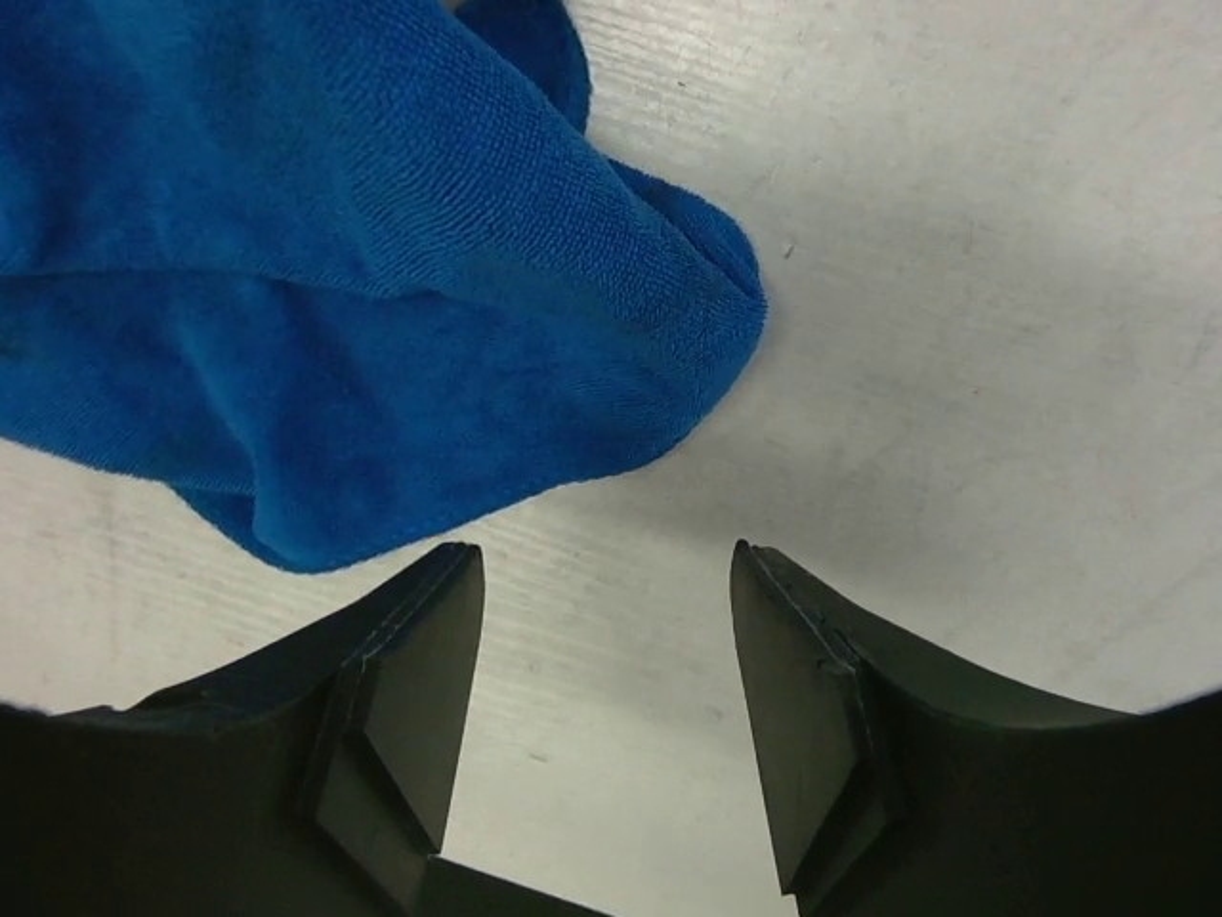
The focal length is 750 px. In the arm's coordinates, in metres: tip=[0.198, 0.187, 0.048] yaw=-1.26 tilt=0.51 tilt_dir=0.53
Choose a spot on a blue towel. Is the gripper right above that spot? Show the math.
Blue towel: pixel (333, 285)
Going straight down, the gripper lands at: (615, 471)
Gap right in the picture ≈ -0.061 m
Gap up in the picture ≈ 0.047 m
Picture right, in the arm's axes = (cos(yaw), sin(yaw)) = (cos(-1.26), sin(-1.26)) = (0.306, -0.952)
Picture up, in the arm's axes = (-sin(yaw), cos(yaw)) = (0.952, 0.306)
Move = gap right × picture right + gap up × picture up = -0.061 × (0.306, -0.952) + 0.047 × (0.952, 0.306) = (0.026, 0.072) m
Goal = tip + move = (0.198, 0.187) + (0.026, 0.072) = (0.224, 0.259) m
Distance to move = √(0.026² + 0.072²) = 0.077 m
Lined up (within 0.02 m)? 0.077 ≥ 0.02, so no
